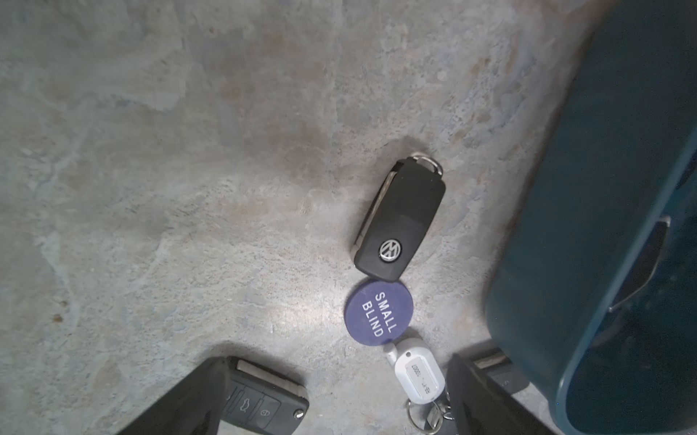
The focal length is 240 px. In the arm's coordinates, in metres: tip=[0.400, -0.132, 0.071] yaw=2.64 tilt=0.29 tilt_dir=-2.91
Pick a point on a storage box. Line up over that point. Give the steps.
Storage box: at (603, 188)
Spot straight below the gripper: (319, 289)
Gap right in the picture ≈ 0.132 m
Gap up in the picture ≈ 0.059 m
Picture right, in the arm's axes = (cos(yaw), sin(yaw)) = (cos(2.64), sin(2.64)) = (-0.877, 0.481)
Picture up, in the arm's axes = (-sin(yaw), cos(yaw)) = (-0.481, -0.877)
Move = gap right × picture right + gap up × picture up = 0.132 × (-0.877, 0.481) + 0.059 × (-0.481, -0.877) = (-0.144, 0.012) m
New position = tip + move = (0.400, -0.132) + (-0.144, 0.012) = (0.256, -0.120) m
Length of the move = √((-0.144)² + 0.012²) = 0.144 m
Lined up already (within 0.02 m)? 0.144 ≥ 0.02, so no
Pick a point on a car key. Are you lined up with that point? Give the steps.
Car key: at (399, 218)
Spot straight below the gripper: (319, 289)
Gap right in the picture ≈ 0.041 m
Gap up in the picture ≈ 0.043 m
Picture right, in the arm's axes = (cos(yaw), sin(yaw)) = (cos(2.64), sin(2.64)) = (-0.877, 0.481)
Picture up, in the arm's axes = (-sin(yaw), cos(yaw)) = (-0.481, -0.877)
Move = gap right × picture right + gap up × picture up = 0.041 × (-0.877, 0.481) + 0.043 × (-0.481, -0.877) = (-0.057, -0.018) m
New position = tip + move = (0.400, -0.132) + (-0.057, -0.018) = (0.343, -0.150) m
Length of the move = √((-0.057)² + (-0.018)²) = 0.060 m
Lined up (within 0.02 m)? 0.060 ≥ 0.02, so no
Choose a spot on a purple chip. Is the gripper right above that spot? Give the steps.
Purple chip: at (377, 317)
Spot straight below the gripper: (319, 289)
Gap right in the picture ≈ 0.037 m
Gap up in the picture ≈ -0.022 m
Picture right, in the arm's axes = (cos(yaw), sin(yaw)) = (cos(2.64), sin(2.64)) = (-0.877, 0.481)
Picture up, in the arm's axes = (-sin(yaw), cos(yaw)) = (-0.481, -0.877)
Move = gap right × picture right + gap up × picture up = 0.037 × (-0.877, 0.481) + (-0.022) × (-0.481, -0.877) = (-0.022, 0.037) m
New position = tip + move = (0.400, -0.132) + (-0.022, 0.037) = (0.378, -0.095) m
Length of the move = √((-0.022)² + 0.037²) = 0.043 m
Lined up (within 0.02 m)? 0.043 ≥ 0.02, so no
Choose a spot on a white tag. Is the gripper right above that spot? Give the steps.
White tag: at (416, 377)
Spot straight below the gripper: (319, 289)
Gap right in the picture ≈ 0.065 m
Gap up in the picture ≈ -0.067 m
Picture right, in the arm's axes = (cos(yaw), sin(yaw)) = (cos(2.64), sin(2.64)) = (-0.877, 0.481)
Picture up, in the arm's axes = (-sin(yaw), cos(yaw)) = (-0.481, -0.877)
Move = gap right × picture right + gap up × picture up = 0.065 × (-0.877, 0.481) + (-0.067) × (-0.481, -0.877) = (-0.025, 0.090) m
New position = tip + move = (0.400, -0.132) + (-0.025, 0.090) = (0.375, -0.042) m
Length of the move = √((-0.025)² + 0.090²) = 0.093 m
Lined up (within 0.02 m)? 0.093 ≥ 0.02, so no
